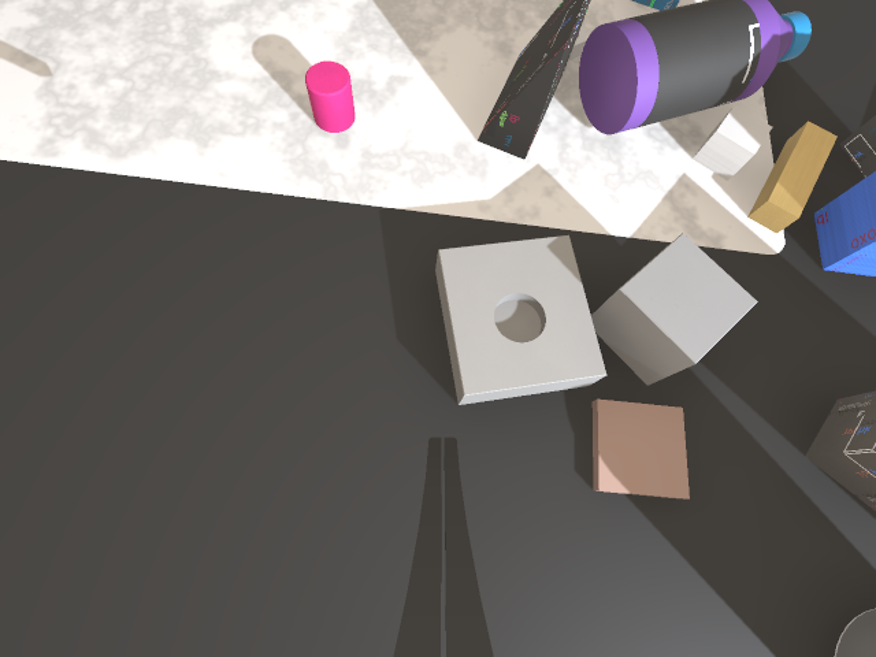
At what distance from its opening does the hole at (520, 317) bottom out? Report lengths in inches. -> 0.4 in
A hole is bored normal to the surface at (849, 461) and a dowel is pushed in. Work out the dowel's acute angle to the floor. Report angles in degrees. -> 0°
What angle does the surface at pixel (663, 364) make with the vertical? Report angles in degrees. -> 0°
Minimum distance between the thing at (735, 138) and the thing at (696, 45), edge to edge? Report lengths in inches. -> 0.2 in
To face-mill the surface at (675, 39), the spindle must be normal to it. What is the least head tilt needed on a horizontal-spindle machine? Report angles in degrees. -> 76°
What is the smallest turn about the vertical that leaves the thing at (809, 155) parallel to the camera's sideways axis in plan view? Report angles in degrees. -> 56°
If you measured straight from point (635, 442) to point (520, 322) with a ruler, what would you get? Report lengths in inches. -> 3.6 in
